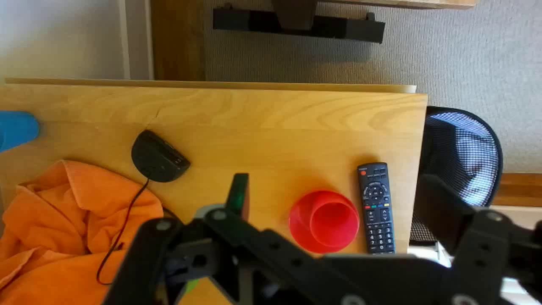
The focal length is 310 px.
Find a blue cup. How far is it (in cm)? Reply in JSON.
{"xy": [18, 128], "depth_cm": 53.9}
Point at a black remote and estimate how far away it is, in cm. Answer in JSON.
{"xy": [377, 207], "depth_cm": 53.7}
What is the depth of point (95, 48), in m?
0.995
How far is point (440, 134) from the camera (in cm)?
91.3
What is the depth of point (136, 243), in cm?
9.8
